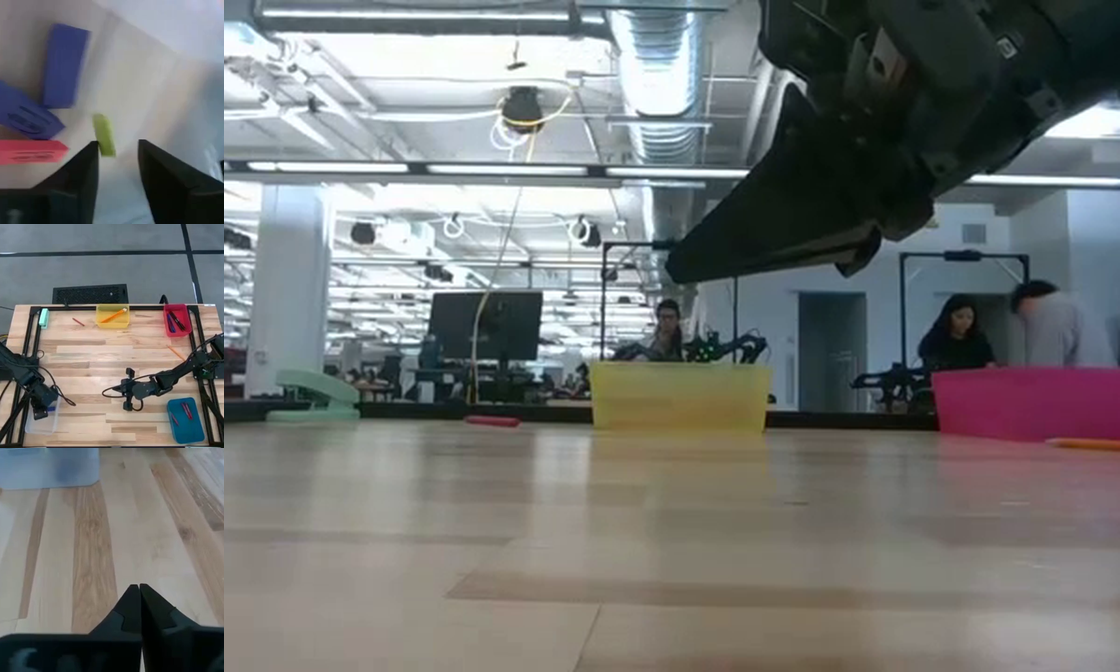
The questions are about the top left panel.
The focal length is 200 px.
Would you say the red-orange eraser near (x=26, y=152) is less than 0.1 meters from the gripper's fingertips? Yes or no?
yes

